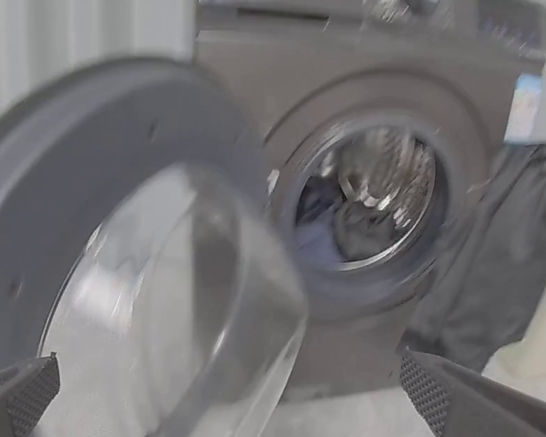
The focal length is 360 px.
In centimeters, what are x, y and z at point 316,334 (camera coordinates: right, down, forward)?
(8.4, 21.9, 68.4)

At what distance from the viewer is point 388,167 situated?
34.31 inches

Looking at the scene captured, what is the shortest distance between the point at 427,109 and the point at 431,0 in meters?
0.17

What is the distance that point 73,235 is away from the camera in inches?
7.57

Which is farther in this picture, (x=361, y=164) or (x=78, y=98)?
(x=361, y=164)

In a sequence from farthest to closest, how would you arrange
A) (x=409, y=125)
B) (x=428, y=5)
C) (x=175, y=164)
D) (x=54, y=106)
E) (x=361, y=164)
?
(x=361, y=164) → (x=409, y=125) → (x=428, y=5) → (x=175, y=164) → (x=54, y=106)

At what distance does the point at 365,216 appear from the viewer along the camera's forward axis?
793mm

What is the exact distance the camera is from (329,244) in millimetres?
773

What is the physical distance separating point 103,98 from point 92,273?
10.6 centimetres

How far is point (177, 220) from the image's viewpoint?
0.25 m

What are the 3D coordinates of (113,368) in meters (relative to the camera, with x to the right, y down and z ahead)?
(-0.097, 0.097, 0.210)

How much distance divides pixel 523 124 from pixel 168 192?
0.63m

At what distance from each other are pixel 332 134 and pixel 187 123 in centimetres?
29.6

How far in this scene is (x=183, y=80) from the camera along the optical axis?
0.25 m

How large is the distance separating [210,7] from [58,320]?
389 millimetres

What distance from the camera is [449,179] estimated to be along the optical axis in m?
0.60

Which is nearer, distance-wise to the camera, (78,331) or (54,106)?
(54,106)

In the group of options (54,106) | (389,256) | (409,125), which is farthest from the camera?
(389,256)

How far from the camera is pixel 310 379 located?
743 millimetres

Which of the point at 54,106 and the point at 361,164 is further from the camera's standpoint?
the point at 361,164

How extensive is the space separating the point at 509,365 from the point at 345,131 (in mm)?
855

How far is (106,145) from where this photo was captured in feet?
0.65

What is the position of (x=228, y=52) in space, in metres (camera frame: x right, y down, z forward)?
(-0.054, -0.211, 0.434)
